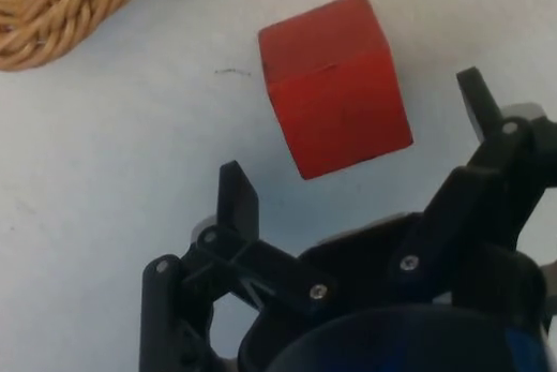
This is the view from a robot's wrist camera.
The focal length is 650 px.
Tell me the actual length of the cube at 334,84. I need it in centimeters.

Roughly 6.7 cm.

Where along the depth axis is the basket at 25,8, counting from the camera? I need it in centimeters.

Somewhere near 21.4 cm.

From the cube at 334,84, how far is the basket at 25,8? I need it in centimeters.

11.0 cm or so.

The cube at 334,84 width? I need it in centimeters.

The cube at 334,84: about 4.7 cm.

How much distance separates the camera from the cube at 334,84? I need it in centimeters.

24.6 cm.

